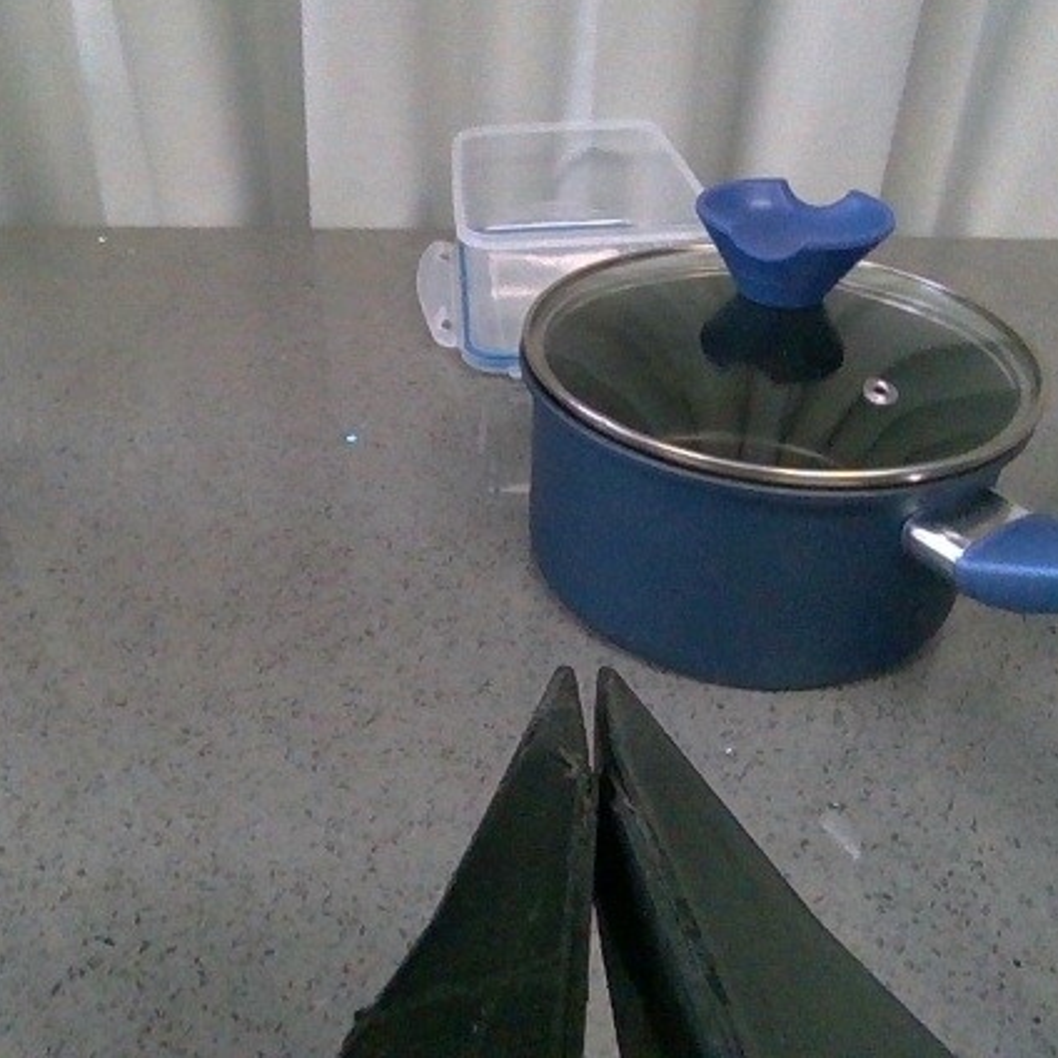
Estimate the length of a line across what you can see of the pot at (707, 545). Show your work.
Actual span: about 14.4 cm
Edges: (890, 211), (904, 660)
Apparent span = sqrt((904 - 890)^2 + (660 - 211)^2) = 449 px
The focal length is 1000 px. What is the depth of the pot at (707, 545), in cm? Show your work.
Depth = focal length * actual span / apparent span = 1000 * 14.4 / 449 = 32.1 cm
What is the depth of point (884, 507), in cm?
27.9
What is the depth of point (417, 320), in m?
0.573
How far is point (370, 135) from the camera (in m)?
0.665
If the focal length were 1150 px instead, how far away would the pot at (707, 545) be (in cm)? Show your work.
Depth = focal length * actual span / apparent span = 1150 * 14.4 / 449 = 36.9 cm
